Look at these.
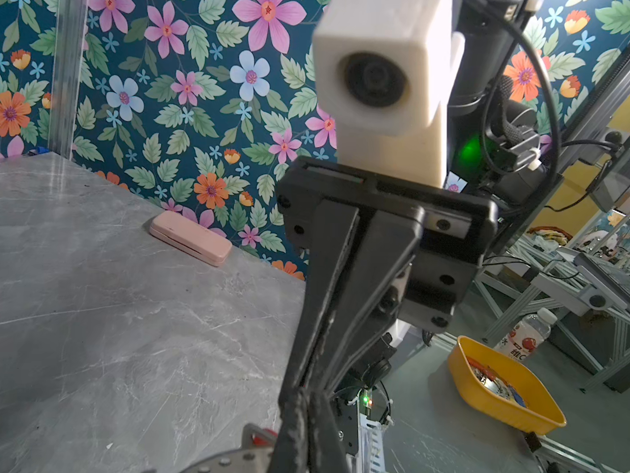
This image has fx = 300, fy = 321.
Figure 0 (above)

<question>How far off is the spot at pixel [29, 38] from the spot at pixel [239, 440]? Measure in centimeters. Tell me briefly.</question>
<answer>Looks like 77.5 cm.</answer>
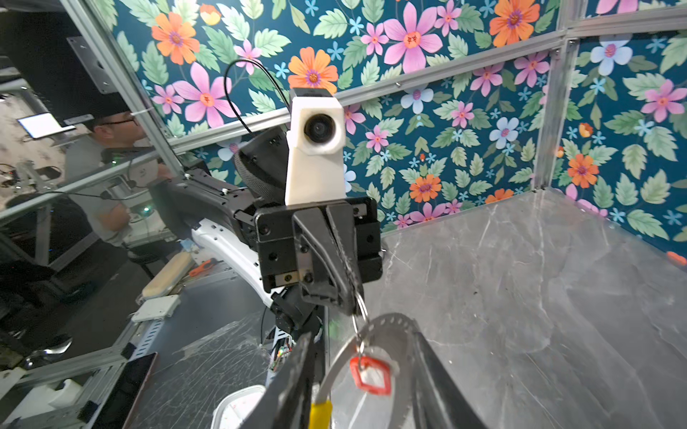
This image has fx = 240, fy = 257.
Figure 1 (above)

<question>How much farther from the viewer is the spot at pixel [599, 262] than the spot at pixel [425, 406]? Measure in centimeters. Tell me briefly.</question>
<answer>By about 44.6 cm.</answer>
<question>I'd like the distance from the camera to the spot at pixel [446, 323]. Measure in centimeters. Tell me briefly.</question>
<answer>48.5 cm.</answer>
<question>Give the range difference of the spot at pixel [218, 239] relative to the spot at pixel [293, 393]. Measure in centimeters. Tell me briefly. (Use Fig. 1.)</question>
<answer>About 35.9 cm further away.</answer>
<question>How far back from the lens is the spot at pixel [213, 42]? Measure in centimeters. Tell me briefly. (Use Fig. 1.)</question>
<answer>The spot at pixel [213, 42] sits about 52.2 cm away.</answer>
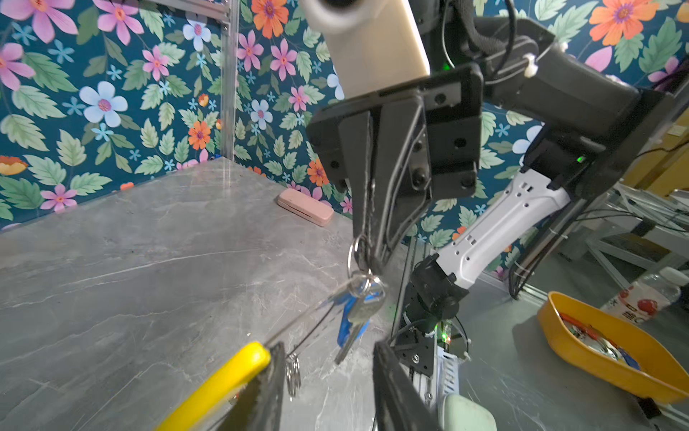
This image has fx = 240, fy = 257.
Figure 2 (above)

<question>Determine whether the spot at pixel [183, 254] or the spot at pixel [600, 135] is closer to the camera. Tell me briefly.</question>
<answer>I'd say the spot at pixel [600, 135].</answer>
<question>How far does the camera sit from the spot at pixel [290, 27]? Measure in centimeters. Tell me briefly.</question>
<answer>Around 66.4 cm.</answer>
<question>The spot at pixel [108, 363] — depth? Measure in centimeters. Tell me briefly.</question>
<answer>Close to 32.7 cm.</answer>
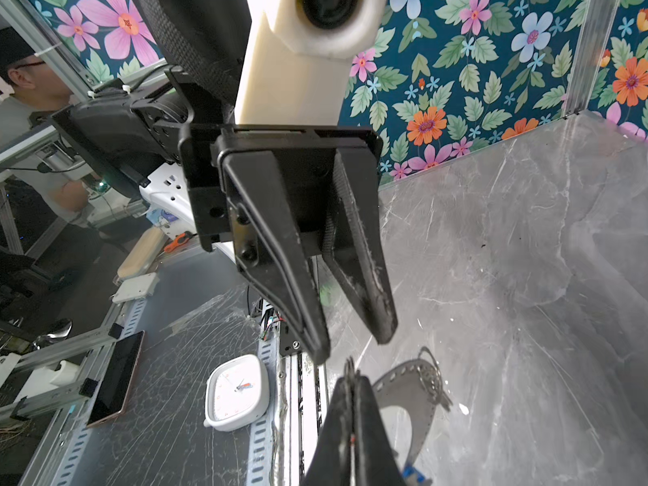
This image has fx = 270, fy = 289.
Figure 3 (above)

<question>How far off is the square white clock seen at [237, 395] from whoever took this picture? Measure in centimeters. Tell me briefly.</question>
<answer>Close to 45.5 cm.</answer>
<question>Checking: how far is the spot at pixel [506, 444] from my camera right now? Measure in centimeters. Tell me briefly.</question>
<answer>31.5 cm or so.</answer>
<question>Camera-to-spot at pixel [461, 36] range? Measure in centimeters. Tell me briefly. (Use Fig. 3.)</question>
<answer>The depth is 54.5 cm.</answer>
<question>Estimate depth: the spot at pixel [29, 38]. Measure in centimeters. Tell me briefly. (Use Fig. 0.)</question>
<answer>Its depth is about 56.7 cm.</answer>
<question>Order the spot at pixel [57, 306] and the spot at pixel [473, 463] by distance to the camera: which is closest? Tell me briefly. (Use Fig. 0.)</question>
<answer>The spot at pixel [57, 306], by the look of it.</answer>
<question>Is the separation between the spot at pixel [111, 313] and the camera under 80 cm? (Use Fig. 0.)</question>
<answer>Yes</answer>
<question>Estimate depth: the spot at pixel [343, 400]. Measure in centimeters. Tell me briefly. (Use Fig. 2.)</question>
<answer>About 36.6 cm.</answer>
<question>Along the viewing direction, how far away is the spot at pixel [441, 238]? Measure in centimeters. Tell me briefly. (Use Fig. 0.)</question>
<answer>The spot at pixel [441, 238] sits about 14.2 cm away.</answer>
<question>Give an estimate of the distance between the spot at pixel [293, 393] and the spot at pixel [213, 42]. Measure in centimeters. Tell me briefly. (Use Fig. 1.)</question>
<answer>roughly 66.8 cm</answer>
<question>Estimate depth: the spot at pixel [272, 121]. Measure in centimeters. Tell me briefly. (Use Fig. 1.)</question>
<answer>About 59.1 cm.</answer>
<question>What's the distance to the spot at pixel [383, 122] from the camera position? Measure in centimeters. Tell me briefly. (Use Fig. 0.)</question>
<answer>Looks like 9.5 cm.</answer>
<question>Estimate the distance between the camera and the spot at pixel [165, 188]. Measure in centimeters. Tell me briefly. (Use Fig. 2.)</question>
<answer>Around 64.5 cm.</answer>
